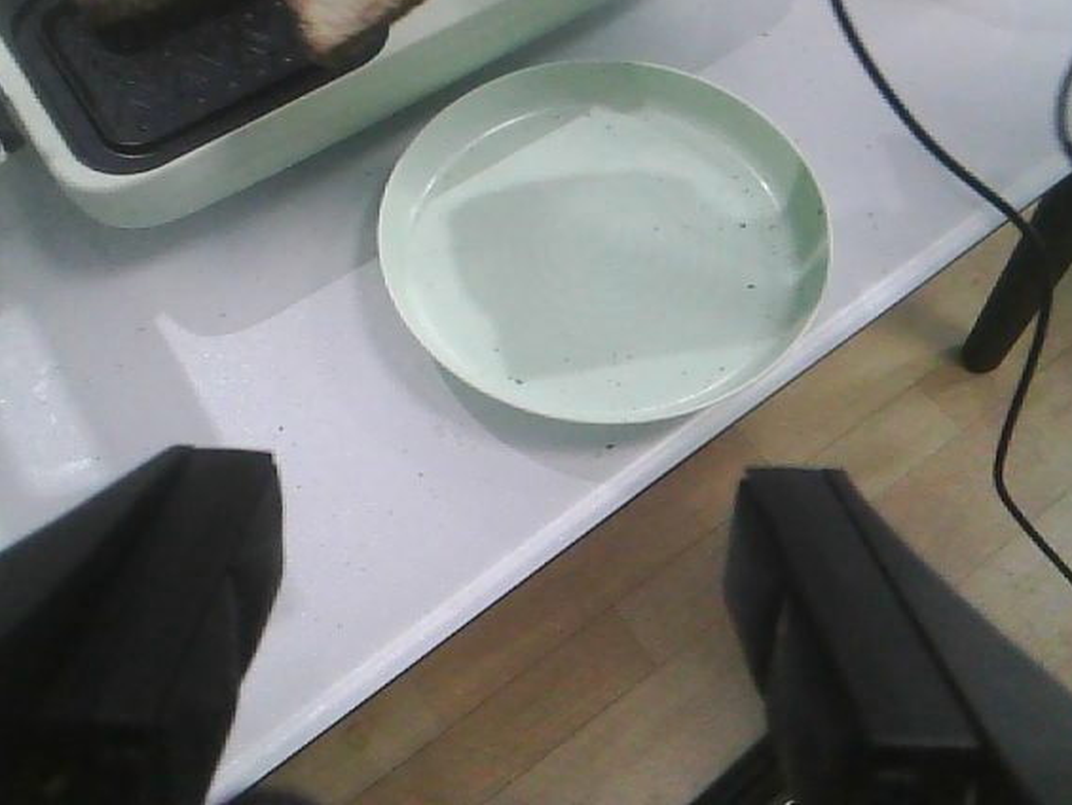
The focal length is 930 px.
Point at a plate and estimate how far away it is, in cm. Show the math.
Position in the image: (604, 240)
Endpoints: (378, 242), (828, 242)
Span in the image = 828 - 378 = 450 px
True span ≈ 18.2 cm
Depth = focal length · true span / span in the image = 930 · 18.2 / 450 = 37.6 cm
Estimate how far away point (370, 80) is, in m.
0.383
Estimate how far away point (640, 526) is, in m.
1.130
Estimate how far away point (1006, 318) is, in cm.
111.1
